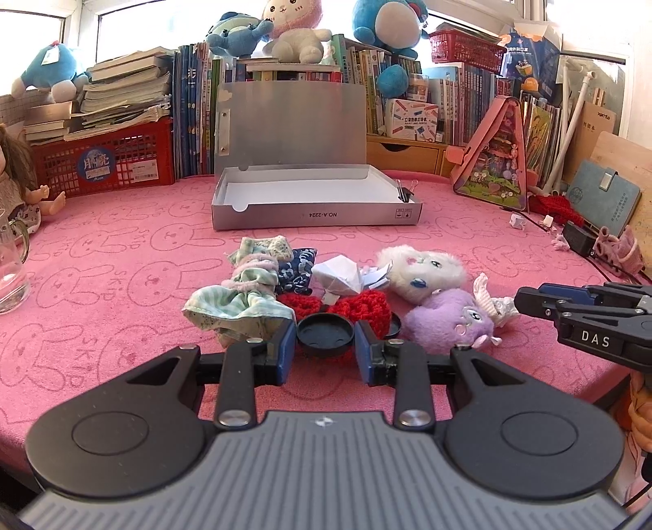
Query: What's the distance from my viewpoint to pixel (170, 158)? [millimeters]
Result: 543 mm
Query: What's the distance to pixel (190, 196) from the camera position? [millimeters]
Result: 501 mm
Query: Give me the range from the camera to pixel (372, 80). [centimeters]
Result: 63.5 cm
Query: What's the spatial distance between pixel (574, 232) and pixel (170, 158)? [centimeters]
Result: 80.1 cm
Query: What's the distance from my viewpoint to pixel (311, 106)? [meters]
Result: 0.578 m
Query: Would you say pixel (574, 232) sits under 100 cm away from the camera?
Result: yes
